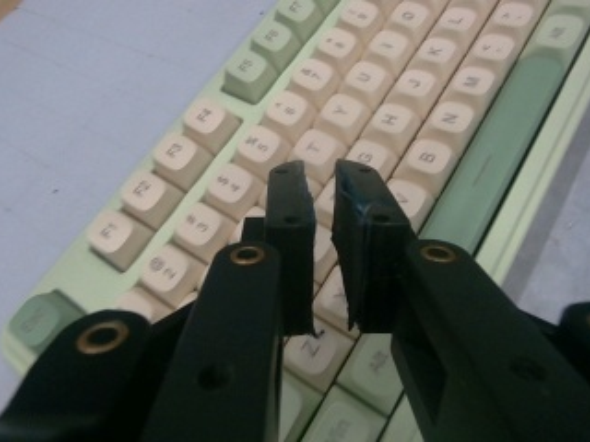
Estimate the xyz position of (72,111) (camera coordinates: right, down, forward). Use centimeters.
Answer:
(-13.2, -6.5, 23.7)

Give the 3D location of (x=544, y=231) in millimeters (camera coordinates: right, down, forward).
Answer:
(93, 4, 148)

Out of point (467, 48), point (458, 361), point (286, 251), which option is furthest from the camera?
point (467, 48)

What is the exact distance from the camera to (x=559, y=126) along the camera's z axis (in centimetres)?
14.3

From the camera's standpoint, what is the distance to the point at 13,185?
0.220m

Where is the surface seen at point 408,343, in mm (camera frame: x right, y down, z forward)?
(23, 25, 81)

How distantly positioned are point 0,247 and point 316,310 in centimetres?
17.5

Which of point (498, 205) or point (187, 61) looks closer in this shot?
point (498, 205)

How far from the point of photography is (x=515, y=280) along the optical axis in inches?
5.60

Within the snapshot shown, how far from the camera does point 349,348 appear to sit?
0.120 meters

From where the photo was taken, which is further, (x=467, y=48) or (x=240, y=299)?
(x=467, y=48)

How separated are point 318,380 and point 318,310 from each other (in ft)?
0.067

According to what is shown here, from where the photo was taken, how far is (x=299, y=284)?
3.40 inches

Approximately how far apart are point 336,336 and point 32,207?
0.181 m

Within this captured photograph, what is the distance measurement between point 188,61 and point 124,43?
0.056m

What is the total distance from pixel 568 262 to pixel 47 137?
266 millimetres

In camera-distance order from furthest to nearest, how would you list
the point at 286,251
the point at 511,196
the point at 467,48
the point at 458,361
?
the point at 467,48 → the point at 511,196 → the point at 286,251 → the point at 458,361

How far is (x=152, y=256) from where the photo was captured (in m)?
0.138

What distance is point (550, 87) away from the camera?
142mm

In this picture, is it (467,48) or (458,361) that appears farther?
(467,48)

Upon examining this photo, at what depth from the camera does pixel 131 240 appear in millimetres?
143

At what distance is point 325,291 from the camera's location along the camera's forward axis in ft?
0.411

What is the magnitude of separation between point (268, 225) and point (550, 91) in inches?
4.92
